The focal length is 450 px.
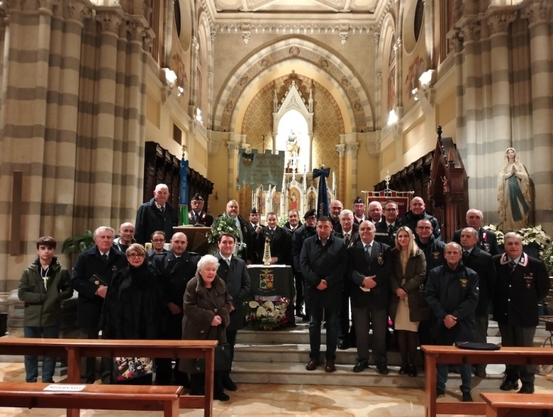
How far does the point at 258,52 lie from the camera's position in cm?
1778

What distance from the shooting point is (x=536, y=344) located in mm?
5930

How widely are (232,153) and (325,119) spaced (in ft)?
14.0

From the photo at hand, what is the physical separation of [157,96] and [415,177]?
7.07 metres

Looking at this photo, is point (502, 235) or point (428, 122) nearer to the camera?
point (502, 235)

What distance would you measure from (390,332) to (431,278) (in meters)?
1.32

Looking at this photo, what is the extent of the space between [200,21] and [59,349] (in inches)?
572

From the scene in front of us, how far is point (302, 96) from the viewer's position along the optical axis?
1919cm

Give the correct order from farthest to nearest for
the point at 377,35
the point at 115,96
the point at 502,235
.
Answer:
1. the point at 377,35
2. the point at 115,96
3. the point at 502,235

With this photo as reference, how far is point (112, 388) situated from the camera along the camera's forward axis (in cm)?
280

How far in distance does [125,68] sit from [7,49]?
2.18 m

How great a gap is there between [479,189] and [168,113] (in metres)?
8.04

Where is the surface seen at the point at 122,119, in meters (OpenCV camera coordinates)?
(-2.98, -1.72, 8.77)

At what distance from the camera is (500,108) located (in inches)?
326

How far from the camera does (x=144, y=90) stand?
30.9 feet

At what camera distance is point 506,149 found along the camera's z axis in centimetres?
804

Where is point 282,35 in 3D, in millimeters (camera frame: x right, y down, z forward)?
(244, -6768, 17734)

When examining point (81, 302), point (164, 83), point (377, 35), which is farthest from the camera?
point (377, 35)

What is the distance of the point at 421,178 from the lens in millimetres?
11883

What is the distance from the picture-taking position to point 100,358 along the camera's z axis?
17.3ft

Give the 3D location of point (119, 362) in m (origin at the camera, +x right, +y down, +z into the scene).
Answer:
(-1.51, 1.48, 4.36)

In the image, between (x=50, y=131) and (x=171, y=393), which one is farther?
(x=50, y=131)
